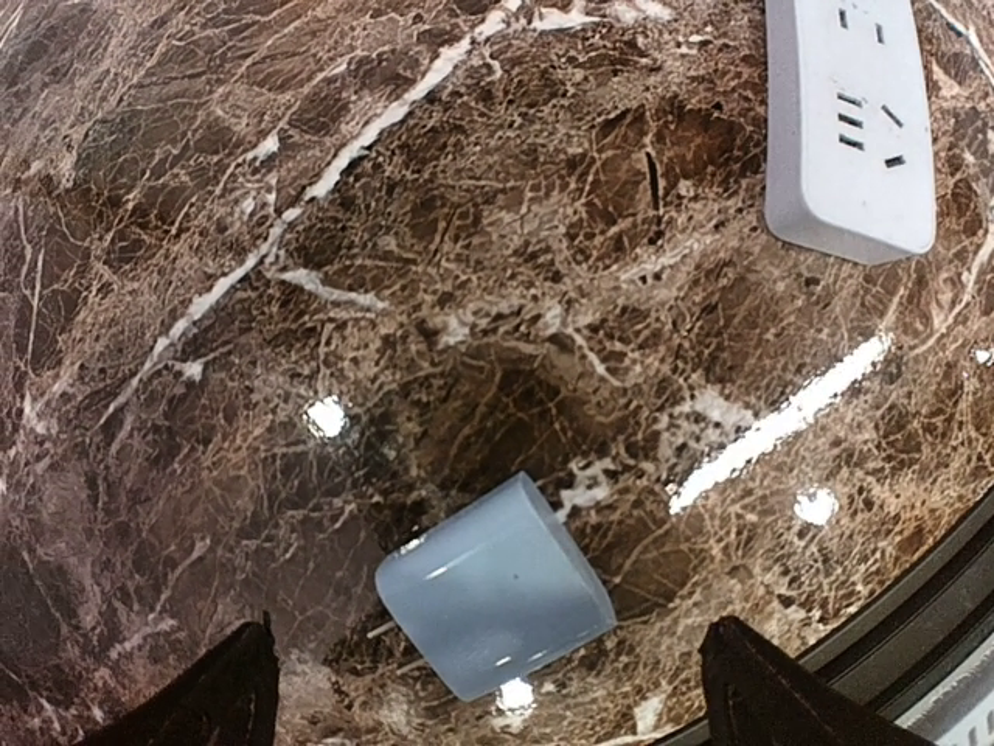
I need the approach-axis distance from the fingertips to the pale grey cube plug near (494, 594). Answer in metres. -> 0.02
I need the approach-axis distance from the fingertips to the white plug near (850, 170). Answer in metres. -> 0.05
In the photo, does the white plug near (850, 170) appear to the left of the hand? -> no
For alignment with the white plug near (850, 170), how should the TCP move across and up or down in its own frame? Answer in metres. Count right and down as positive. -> (0.09, -0.09)
